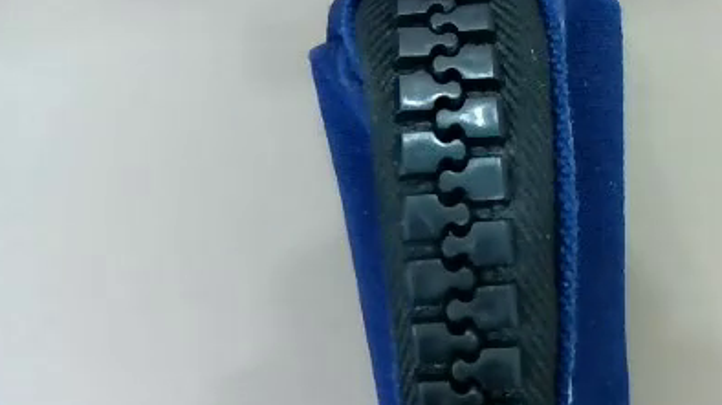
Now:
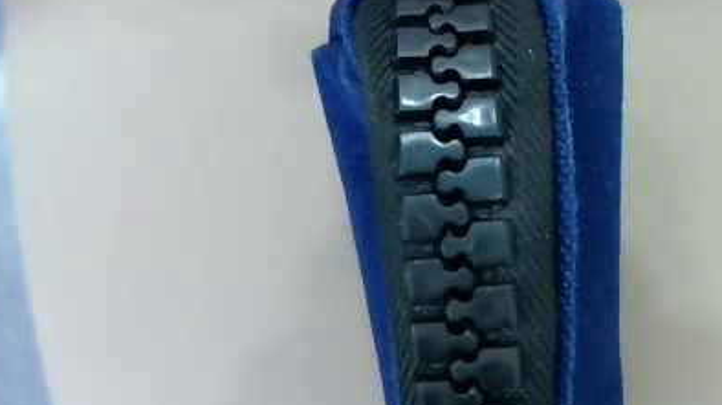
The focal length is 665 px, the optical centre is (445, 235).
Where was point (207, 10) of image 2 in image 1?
[151, 17]
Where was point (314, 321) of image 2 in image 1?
[272, 352]
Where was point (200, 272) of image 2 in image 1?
[151, 299]
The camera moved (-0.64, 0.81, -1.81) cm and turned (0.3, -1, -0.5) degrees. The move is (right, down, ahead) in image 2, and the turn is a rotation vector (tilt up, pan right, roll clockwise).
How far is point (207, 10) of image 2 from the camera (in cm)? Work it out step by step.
Match in image 1: (151, 17)
Lens distortion: too large to triangulate
Depth ≈ 19.1 cm
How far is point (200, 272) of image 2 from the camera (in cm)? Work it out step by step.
Match in image 1: (151, 299)
Lens distortion: too large to triangulate
Depth ≈ 21.5 cm
